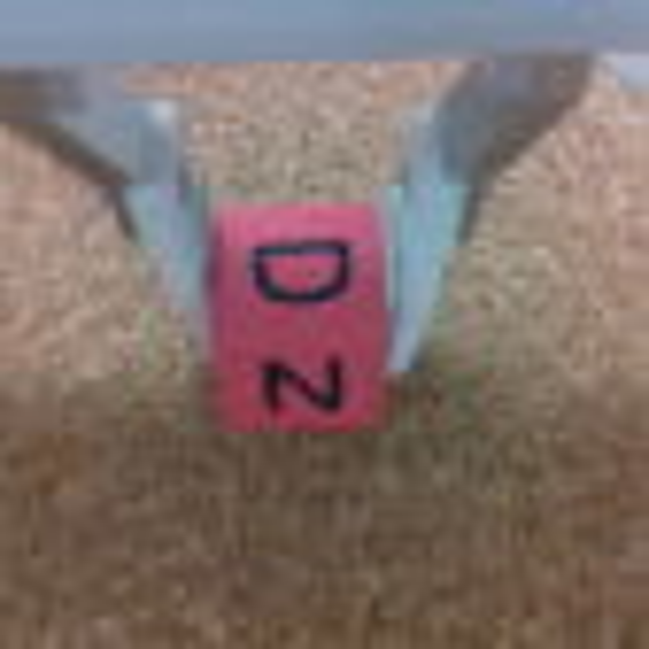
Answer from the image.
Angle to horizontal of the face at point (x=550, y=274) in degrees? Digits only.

0

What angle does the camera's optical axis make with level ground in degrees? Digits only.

55

